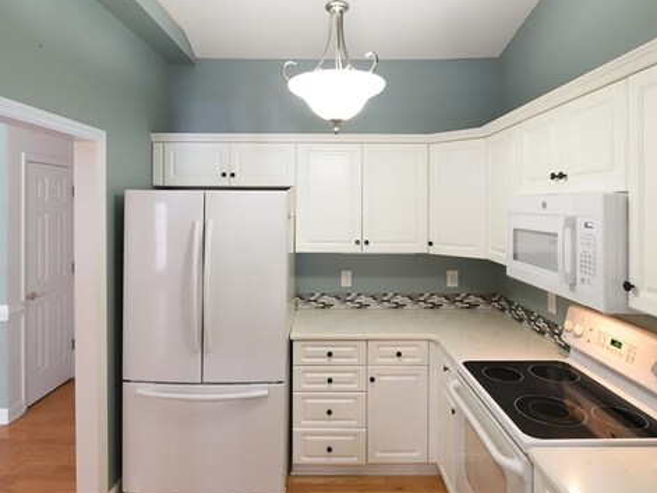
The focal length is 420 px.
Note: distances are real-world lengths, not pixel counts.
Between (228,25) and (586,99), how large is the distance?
2101 mm

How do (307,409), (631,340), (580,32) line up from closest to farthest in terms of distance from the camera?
(631,340) < (580,32) < (307,409)

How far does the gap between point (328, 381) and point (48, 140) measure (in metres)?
3.12

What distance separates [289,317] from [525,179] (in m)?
1.51

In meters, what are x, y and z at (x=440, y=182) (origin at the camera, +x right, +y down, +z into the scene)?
(0.75, -0.43, 2.82)

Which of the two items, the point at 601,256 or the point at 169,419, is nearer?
the point at 601,256

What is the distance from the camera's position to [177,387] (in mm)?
2281

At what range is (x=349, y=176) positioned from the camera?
2861 mm

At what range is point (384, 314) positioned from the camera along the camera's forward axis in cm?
304

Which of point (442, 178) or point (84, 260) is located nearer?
point (84, 260)

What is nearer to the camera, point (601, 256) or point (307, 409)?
point (601, 256)

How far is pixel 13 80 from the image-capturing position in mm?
1500

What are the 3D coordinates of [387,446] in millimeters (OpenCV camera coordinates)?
(351, 1212, 2573)

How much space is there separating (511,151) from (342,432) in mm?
1883

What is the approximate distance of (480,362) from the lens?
82.8 inches

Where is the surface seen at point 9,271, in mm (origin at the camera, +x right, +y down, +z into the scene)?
(-2436, 190, 3073)

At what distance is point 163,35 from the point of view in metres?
2.50

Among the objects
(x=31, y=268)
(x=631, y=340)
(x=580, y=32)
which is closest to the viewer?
(x=631, y=340)

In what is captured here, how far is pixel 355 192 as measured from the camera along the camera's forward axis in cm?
287

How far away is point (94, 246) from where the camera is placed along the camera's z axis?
6.96ft

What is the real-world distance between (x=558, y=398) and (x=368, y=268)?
165 cm

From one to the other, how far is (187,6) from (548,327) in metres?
2.83

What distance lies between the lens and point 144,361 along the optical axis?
2274mm
